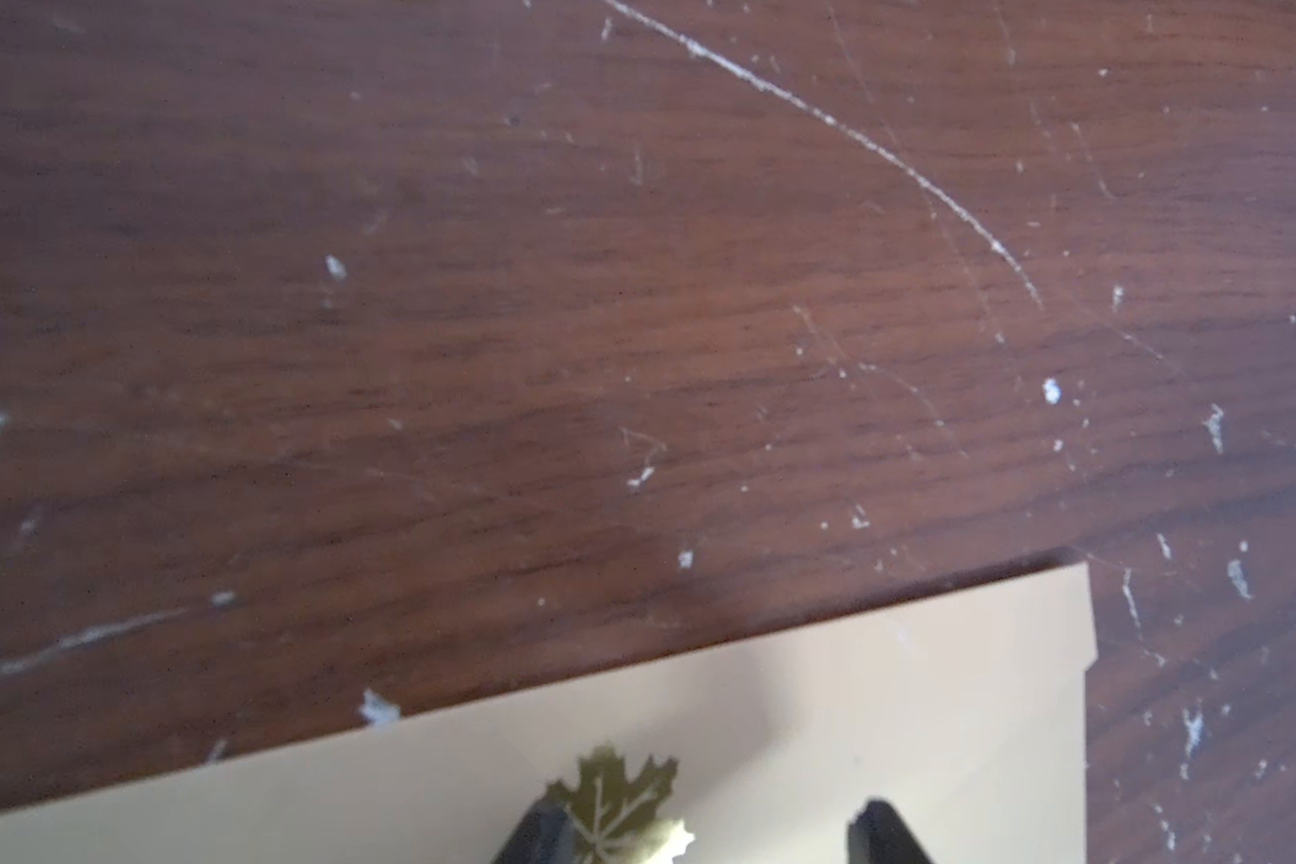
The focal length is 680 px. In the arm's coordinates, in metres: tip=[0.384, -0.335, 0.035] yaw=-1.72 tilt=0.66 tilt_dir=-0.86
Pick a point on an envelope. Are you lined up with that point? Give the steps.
Envelope: at (293, 861)
Going straight down, the gripper lands at: (664, 748)
Offset right in the image ~ -0.051 m
Offset up in the image ~ -0.005 m
Image right, in the arm's axes = (cos(yaw), sin(yaw)) = (cos(-1.72), sin(-1.72)) = (-0.149, -0.989)
Image up, in the arm's axes = (-sin(yaw), cos(yaw)) = (0.989, -0.149)
Move = offset right * image right + offset up * image up = -0.051 * (-0.149, -0.989) + (-0.005) * (0.989, -0.149) = (0.003, 0.051) m
Goal = tip + move = (0.384, -0.335) + (0.003, 0.051) = (0.387, -0.284) m
Length of the move = sqrt(0.003**2 + 0.051**2) = 0.051 m
Lined up (within 0.02 m)? 0.051 >= 0.02, so no
